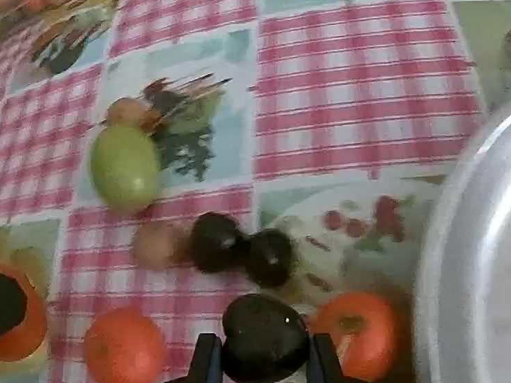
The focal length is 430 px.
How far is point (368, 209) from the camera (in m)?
0.193
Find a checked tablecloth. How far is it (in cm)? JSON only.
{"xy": [331, 67], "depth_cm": 22.6}
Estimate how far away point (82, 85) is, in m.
0.292
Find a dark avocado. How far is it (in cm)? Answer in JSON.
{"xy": [265, 341], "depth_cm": 11.5}
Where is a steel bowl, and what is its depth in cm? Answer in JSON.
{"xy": [462, 247], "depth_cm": 15.6}
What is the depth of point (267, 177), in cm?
21.5
